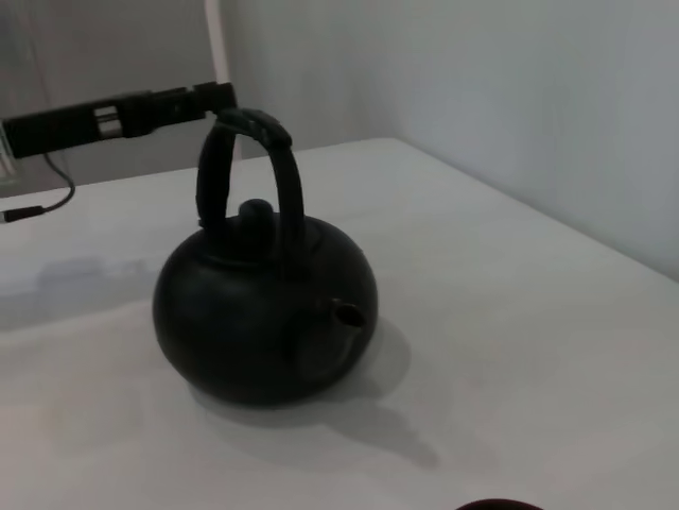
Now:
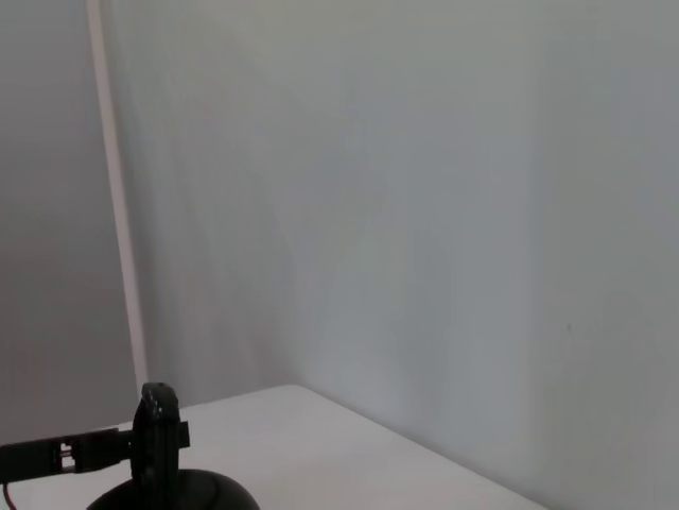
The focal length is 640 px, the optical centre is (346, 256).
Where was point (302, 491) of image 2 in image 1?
[401, 246]
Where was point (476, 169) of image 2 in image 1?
out of view
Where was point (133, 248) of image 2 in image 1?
out of view
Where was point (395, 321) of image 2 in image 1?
[527, 61]
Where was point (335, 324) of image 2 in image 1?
[448, 66]
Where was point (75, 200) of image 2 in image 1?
out of view
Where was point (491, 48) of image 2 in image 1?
out of view
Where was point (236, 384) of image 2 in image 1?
[327, 133]
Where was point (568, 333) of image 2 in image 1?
out of view
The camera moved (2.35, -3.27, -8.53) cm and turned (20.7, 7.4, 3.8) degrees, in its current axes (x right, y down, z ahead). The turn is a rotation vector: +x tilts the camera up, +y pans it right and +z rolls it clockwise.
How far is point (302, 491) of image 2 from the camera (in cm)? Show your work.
Same point in image 1: (401, 246)
Lens distortion: small
With the camera's turn undone = (401, 246) rotated by (-20.7, -7.4, -3.8) degrees = (325, 485)
Shift in x = 325 - 302 = 23 px
Pixels from centre = 325 - 346 = -21 px
Depth = (focal length * move right - pixels from centre * move ahead) / shift = (640 * 2.35 - (-21) * (-8.53)) / 23 = (1504 - 179.13) / 23 = 1324.87 / 23 = 57.6 cm
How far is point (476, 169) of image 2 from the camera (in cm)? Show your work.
Same point in image 1: out of view, so can't triangulate
Estimated depth ~ 54.3 cm
